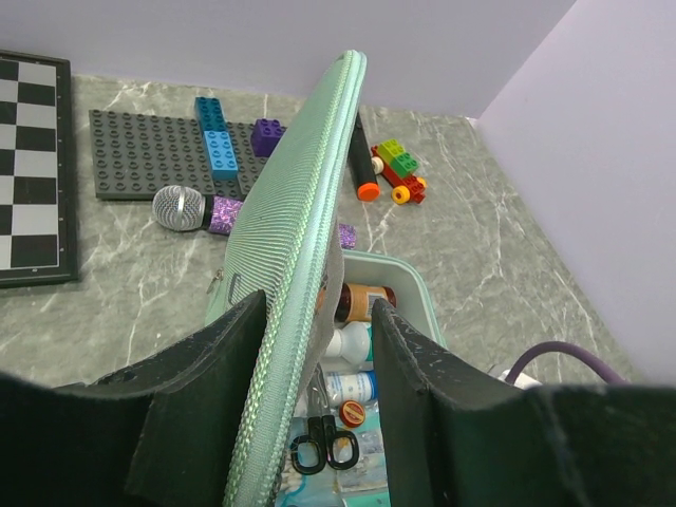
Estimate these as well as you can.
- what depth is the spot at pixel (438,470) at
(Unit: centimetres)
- From the lens, the spot at pixel (438,470) is about 6.3 cm away.
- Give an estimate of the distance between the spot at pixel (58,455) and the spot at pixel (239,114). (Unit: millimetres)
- distance from the spot at pixel (58,455) to the spot at pixel (239,114) is roughly 632 mm
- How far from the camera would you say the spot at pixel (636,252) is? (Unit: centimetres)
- Relative to the camera, the spot at pixel (636,252) sits at a depth of 68.8 cm.
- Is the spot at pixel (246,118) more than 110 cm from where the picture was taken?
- no
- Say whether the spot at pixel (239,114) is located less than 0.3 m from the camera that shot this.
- no
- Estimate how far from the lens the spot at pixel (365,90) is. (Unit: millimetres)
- In this image, the depth of the spot at pixel (365,90) is roughly 753 mm.
